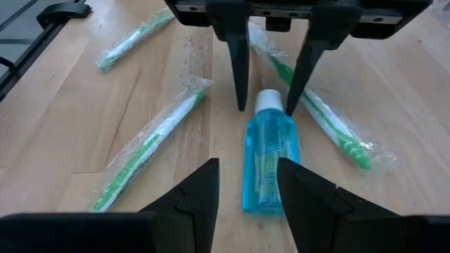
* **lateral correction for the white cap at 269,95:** right
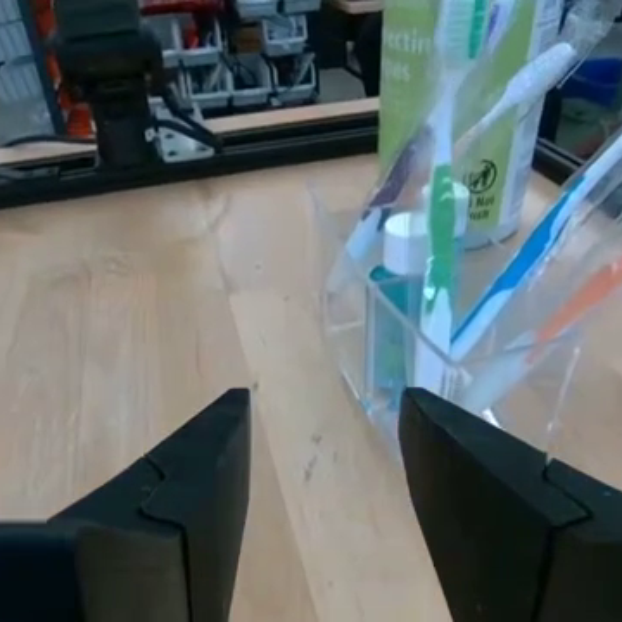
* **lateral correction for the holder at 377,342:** right
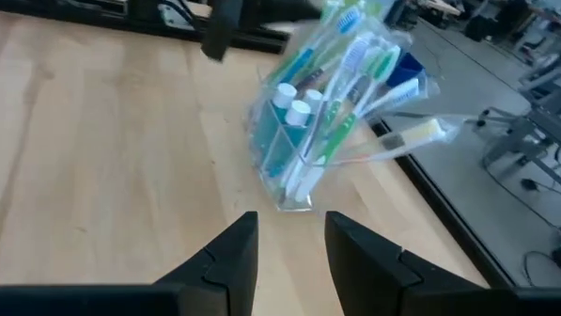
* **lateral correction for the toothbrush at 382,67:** right
